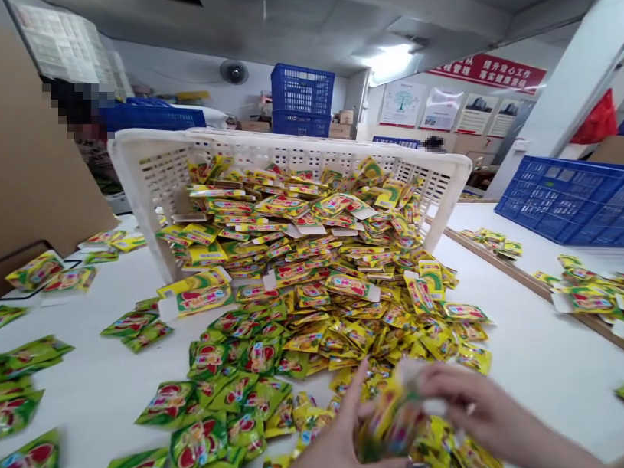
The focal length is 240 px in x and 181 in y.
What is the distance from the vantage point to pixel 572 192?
2.852ft

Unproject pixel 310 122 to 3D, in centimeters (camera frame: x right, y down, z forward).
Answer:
(0.1, -149.7, 237.7)

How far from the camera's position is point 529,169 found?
105.2 centimetres

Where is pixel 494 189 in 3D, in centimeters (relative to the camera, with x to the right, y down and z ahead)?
(156.2, -50.4, 180.7)

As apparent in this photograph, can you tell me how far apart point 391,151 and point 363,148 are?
0.053 metres

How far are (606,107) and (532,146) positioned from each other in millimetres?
446

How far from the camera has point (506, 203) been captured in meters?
1.213

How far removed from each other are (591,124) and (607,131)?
0.369ft

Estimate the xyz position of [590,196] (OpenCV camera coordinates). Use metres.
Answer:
(1.119, -0.198, 0.793)

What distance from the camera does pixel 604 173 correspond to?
2.401 ft

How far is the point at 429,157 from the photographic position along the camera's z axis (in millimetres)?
426

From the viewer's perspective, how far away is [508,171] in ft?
5.621

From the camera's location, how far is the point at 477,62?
3639 millimetres

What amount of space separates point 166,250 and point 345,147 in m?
0.437

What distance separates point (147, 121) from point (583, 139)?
10.711 ft

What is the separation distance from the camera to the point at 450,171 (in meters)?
0.494

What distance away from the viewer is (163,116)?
2.065 m
